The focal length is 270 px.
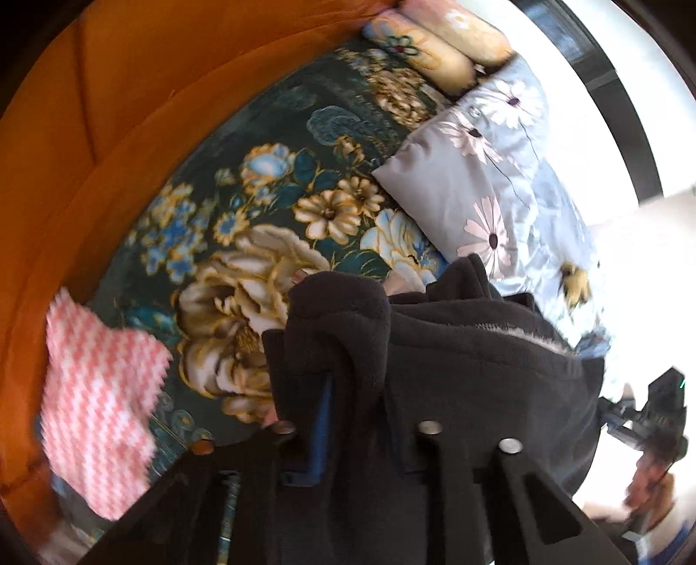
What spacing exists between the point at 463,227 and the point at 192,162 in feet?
1.321

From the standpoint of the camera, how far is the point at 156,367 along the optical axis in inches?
8.31

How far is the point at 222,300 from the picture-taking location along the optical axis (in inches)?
10.20

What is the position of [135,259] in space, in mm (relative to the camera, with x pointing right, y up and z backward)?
(-236, 45, -221)

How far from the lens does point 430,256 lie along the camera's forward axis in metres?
0.393

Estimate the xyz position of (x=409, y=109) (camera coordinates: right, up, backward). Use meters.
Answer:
(0.136, 0.432, -0.480)

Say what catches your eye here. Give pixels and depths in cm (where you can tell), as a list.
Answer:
- dark floral blanket [261, 217]: 29.6 cm
- pink zigzag cloth [95, 413]
- dark grey fleece garment [478, 360]

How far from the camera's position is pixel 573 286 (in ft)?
1.936

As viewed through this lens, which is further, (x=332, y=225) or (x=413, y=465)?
(x=332, y=225)

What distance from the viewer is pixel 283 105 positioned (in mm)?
341

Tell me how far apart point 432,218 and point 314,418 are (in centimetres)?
36.0

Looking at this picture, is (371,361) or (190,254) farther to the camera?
(190,254)

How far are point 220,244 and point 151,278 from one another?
0.089 m

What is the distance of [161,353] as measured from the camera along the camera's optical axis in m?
0.218

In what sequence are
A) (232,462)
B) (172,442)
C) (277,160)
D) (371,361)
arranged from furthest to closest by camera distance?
1. (277,160)
2. (172,442)
3. (371,361)
4. (232,462)

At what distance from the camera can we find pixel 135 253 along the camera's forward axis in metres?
0.223

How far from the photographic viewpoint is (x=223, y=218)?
275 millimetres

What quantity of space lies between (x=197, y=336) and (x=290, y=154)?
26.7 centimetres
